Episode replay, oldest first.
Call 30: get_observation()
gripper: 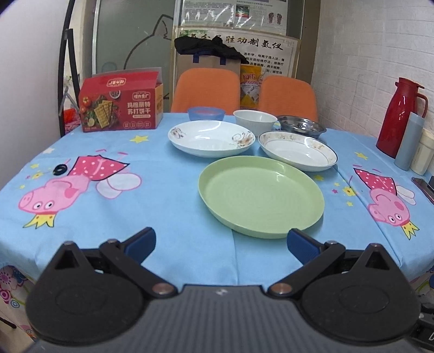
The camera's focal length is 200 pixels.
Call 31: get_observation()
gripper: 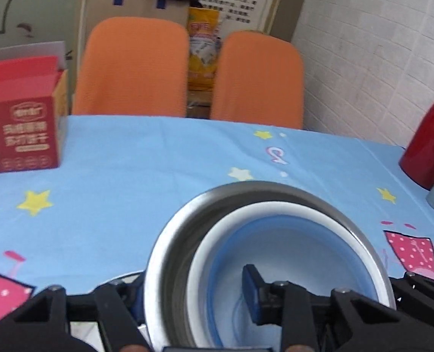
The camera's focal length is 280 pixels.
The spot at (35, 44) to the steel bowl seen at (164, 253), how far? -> 379 mm
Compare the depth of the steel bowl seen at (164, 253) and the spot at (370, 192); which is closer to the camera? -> The steel bowl seen at (164, 253)
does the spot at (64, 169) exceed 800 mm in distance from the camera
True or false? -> False
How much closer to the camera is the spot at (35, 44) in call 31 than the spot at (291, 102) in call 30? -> 723 mm
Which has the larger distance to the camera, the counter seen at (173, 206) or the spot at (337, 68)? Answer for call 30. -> The spot at (337, 68)
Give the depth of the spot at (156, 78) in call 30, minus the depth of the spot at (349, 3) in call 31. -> -474 mm
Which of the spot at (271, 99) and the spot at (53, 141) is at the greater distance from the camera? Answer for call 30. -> The spot at (271, 99)
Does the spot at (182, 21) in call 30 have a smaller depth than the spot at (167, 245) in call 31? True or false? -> False
